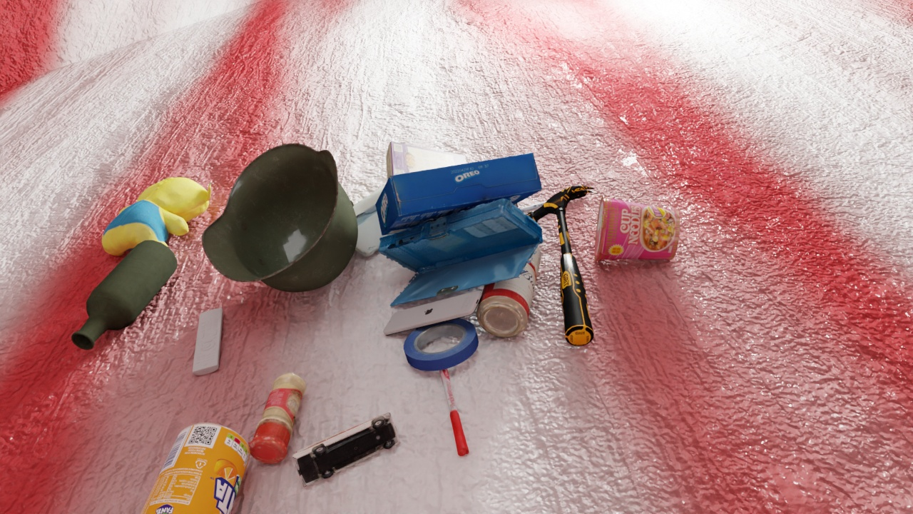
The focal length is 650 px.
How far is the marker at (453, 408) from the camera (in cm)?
75.8
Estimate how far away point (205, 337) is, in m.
0.907
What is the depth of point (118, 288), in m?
0.947
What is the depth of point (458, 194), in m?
0.914
